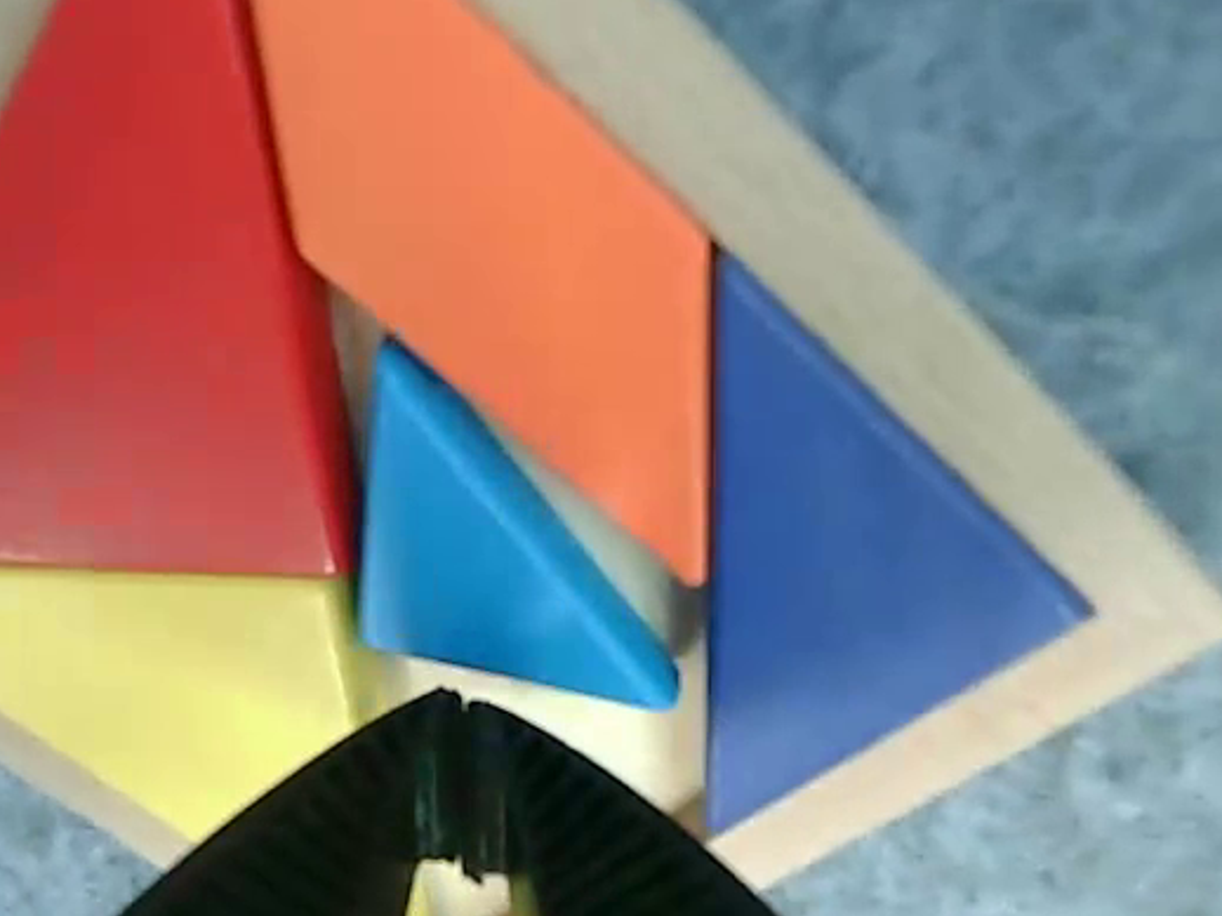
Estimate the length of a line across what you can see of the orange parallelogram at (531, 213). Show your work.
True span ≈ 2.5 cm
Edge pixels: (405, 343), (607, 135)
Span in pixels = √((607 - 405)² + (343 - 135)²) = 290 px
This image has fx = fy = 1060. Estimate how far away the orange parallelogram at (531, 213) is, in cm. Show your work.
Distance from the camera = focal length × true span / span in pixels = 1060 × 2.5 / 290 = 9.1 cm
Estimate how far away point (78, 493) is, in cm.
11.1
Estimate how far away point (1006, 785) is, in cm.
12.2
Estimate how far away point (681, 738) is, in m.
0.123
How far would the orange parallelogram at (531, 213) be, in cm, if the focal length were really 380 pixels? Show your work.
Distance from the camera = focal length × true span / span in pixels = 380 × 2.5 / 290 = 3.3 cm
